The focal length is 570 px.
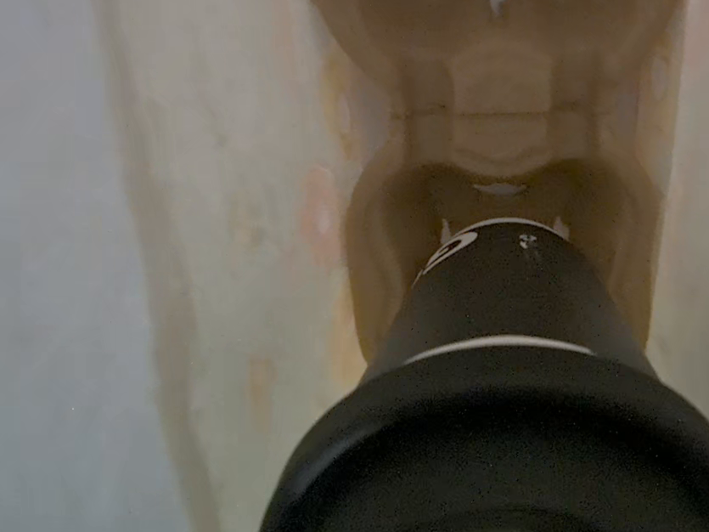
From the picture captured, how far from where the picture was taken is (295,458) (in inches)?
3.17

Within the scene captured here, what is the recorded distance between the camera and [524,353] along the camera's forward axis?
0.072 meters

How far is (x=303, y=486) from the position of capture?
0.259 feet

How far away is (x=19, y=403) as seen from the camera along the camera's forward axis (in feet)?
0.842

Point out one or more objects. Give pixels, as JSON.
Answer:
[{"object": "brown pulp carrier", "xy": [496, 106]}, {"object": "black lid", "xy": [504, 487]}]

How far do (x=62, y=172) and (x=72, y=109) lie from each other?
0.021 meters

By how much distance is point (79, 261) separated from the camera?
0.766 ft

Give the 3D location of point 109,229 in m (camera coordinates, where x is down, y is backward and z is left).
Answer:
(-0.012, -0.228, 0.080)

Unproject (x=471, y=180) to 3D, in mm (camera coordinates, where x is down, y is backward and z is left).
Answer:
(-23, -161, -35)

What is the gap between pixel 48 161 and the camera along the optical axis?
0.737 feet

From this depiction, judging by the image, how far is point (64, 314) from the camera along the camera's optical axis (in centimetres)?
24.1

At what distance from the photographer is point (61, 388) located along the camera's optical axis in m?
0.251
